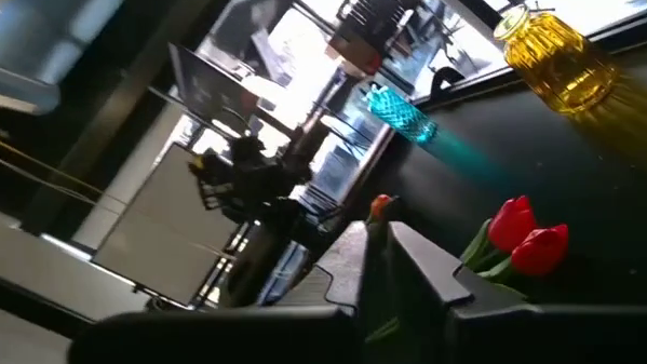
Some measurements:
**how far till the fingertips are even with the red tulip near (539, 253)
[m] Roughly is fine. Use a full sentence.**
The gripper's remaining advance to be level with the red tulip near (539, 253) is 0.12 metres.

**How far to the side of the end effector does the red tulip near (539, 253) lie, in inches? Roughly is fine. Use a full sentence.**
Centering the tool tip on the red tulip near (539, 253) calls for a sideways translation of 5 inches to the right.

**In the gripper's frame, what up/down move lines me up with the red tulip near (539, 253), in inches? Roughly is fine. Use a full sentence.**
In the gripper's own frame, the vertical correction needed to align with the red tulip near (539, 253) is 3 inches down.

